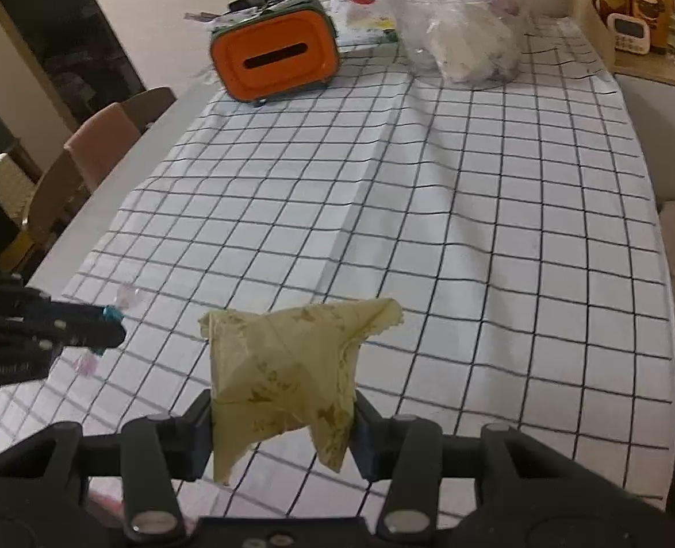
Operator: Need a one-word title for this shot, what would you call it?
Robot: Grasp
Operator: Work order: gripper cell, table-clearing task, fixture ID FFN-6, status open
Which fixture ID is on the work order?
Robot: The fixture ID is FFN-6.
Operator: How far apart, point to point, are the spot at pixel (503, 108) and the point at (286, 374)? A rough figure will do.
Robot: Approximately 53 cm.
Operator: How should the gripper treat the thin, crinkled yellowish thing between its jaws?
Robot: Hold it with light, steady force and move slowly so it doesn't tear or slip out.
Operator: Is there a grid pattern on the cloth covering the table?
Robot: Yes, dark grid lines on white.
